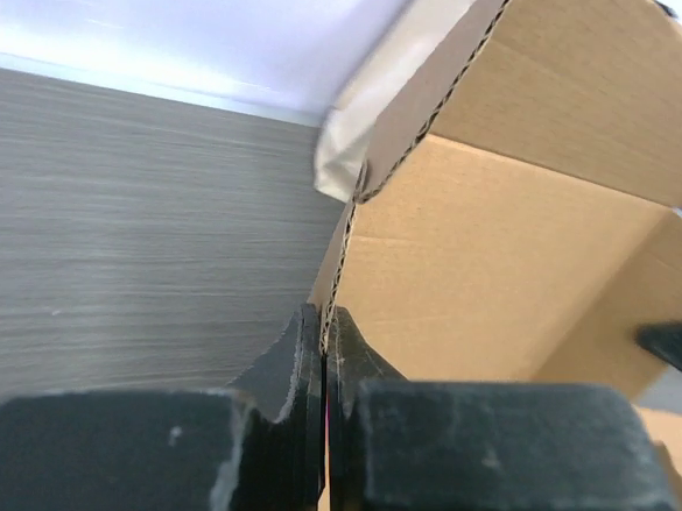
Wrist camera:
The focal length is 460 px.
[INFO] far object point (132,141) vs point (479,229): Point (132,141)
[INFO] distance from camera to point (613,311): 30.2 centimetres
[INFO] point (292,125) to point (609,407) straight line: 50.6 centimetres
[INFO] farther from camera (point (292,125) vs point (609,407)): Point (292,125)
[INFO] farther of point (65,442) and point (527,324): Point (527,324)
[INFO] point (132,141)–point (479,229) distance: 32.5 centimetres
